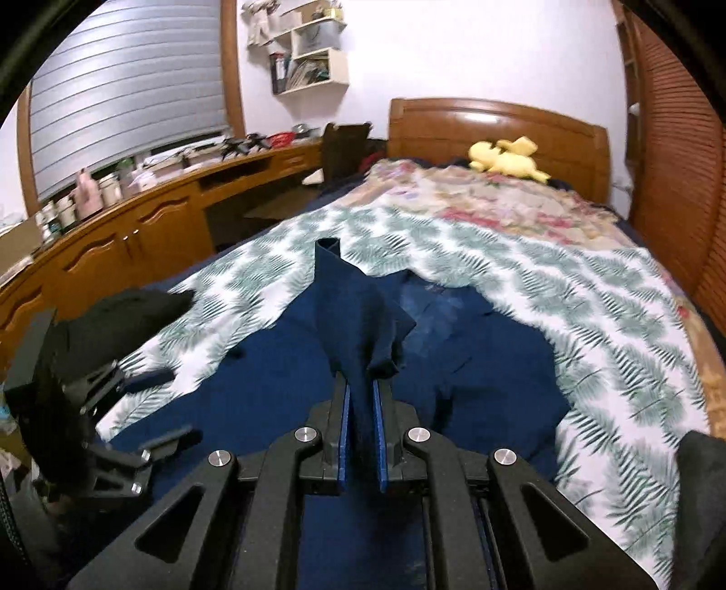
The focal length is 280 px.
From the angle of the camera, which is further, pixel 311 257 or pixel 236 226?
pixel 236 226

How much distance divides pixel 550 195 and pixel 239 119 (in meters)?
1.863

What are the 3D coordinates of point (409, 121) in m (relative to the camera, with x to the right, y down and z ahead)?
(0.295, -1.186, 1.478)

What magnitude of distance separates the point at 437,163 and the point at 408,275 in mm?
1345

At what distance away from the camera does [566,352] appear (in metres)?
0.311

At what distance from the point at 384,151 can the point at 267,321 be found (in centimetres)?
159.8

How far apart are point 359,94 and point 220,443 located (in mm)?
2111

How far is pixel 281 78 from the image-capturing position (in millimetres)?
1457

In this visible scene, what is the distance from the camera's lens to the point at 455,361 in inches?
12.58

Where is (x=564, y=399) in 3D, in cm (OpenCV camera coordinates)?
(22.4, 10.1, 24.2)

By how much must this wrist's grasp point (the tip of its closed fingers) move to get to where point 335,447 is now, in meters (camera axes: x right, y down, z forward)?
(-0.010, 0.005, -0.053)

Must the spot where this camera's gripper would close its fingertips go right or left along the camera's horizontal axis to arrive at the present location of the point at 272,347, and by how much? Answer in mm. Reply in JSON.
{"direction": "left", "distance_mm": 118}

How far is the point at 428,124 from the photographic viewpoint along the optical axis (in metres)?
1.427

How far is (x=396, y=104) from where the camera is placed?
4.835 feet

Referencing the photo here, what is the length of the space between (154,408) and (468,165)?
159.5cm

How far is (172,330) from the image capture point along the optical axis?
0.400 metres

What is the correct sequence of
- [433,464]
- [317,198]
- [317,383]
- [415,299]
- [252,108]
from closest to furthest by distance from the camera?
1. [433,464]
2. [317,383]
3. [415,299]
4. [317,198]
5. [252,108]

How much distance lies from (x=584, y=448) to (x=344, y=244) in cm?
59.8

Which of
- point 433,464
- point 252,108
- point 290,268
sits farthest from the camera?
point 252,108

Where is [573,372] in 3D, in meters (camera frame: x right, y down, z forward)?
(0.272, 0.083, 0.281)

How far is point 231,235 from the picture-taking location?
4.367 feet

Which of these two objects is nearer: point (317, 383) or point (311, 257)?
point (317, 383)

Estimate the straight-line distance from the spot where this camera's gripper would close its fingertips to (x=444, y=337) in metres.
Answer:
0.252

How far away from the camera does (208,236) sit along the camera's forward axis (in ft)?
3.688

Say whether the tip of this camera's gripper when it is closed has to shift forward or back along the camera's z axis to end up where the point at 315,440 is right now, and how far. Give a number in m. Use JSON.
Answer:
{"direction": "back", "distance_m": 0.052}

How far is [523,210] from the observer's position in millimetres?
926
